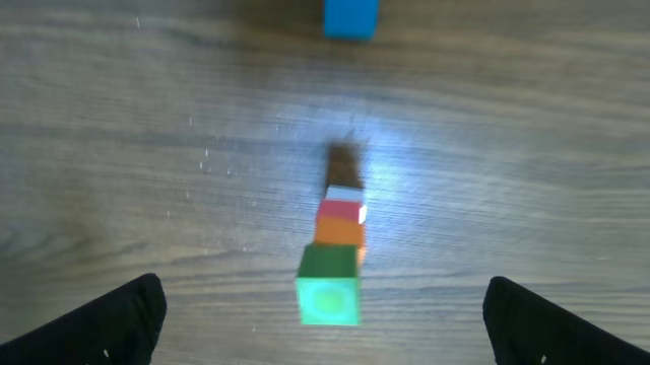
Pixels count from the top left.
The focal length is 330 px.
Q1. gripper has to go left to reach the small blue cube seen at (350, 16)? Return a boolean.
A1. False

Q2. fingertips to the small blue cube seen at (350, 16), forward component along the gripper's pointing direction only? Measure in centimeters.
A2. 12.0

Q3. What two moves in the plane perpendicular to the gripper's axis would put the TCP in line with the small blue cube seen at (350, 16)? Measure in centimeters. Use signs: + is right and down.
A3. (1.2, -7.0)

